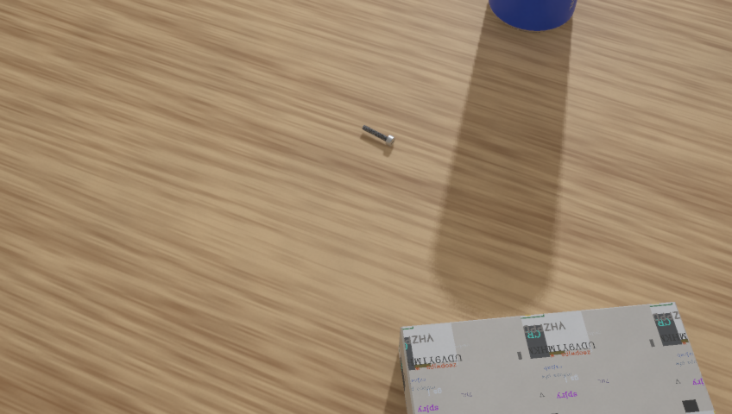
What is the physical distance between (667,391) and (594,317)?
0.043m

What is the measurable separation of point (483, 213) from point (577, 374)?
4.21 inches

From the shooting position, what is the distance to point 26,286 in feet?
1.347

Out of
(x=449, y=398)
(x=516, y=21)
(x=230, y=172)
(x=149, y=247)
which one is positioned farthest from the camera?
(x=516, y=21)

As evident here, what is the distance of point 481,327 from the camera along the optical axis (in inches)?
14.68

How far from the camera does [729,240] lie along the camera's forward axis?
430 millimetres

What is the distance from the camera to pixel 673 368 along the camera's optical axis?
0.362 m

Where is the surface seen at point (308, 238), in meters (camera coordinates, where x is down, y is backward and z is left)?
(0.016, -0.428, 0.029)

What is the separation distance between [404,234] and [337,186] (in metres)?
0.045

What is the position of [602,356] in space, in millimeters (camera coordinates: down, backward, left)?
(64, -365, -101)

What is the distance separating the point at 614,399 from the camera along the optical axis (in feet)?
1.161

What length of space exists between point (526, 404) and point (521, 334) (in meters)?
0.032

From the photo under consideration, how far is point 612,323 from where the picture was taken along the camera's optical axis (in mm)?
375

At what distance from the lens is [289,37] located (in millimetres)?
512

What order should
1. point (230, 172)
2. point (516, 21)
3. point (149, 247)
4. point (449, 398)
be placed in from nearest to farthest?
point (449, 398) → point (149, 247) → point (230, 172) → point (516, 21)

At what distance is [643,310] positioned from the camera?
378 mm

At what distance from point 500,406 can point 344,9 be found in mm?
277

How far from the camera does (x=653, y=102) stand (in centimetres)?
48.4

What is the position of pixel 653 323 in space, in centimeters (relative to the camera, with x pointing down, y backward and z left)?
(5.1, -37.5, -12.6)

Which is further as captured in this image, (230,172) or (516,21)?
(516,21)

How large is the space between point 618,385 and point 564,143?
0.154 meters

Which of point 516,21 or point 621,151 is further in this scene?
point 516,21
